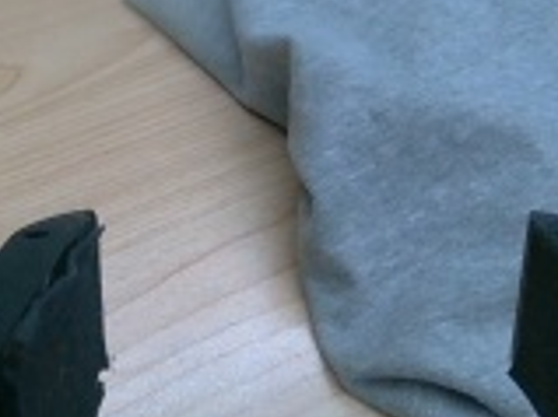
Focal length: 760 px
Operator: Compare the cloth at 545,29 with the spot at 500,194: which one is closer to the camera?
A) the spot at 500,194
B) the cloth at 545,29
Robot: A
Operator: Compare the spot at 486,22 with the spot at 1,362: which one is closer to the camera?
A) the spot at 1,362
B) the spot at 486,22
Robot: A
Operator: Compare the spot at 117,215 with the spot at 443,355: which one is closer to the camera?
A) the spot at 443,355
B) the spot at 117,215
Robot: A
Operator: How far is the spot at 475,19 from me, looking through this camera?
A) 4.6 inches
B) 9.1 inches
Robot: B
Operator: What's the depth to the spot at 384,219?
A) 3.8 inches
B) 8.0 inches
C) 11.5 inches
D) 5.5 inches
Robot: B
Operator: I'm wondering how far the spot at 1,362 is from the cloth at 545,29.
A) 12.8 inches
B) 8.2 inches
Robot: B
